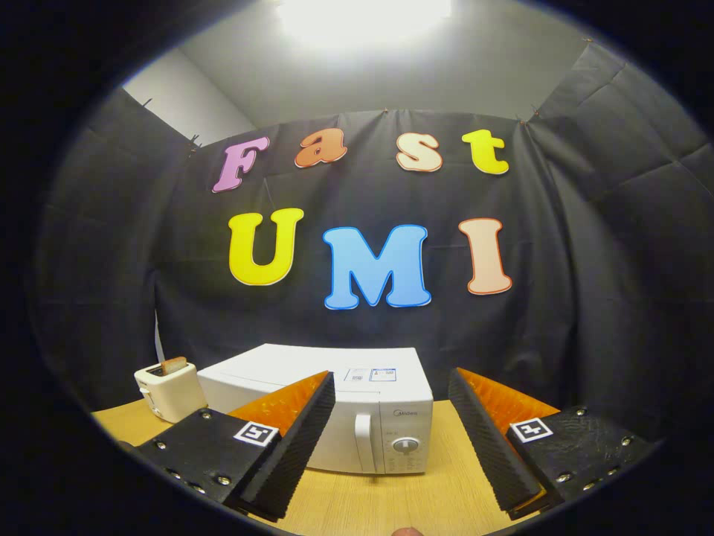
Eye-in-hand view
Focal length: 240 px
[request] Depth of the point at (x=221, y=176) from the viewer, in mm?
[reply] 917 millimetres
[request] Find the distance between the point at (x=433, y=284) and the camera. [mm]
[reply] 725 millimetres
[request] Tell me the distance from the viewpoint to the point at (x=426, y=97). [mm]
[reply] 1027 millimetres
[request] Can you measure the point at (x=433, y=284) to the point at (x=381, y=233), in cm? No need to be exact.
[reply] 25 centimetres
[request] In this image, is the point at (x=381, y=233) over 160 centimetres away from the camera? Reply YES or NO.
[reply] NO
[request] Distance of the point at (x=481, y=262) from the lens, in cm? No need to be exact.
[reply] 70 centimetres
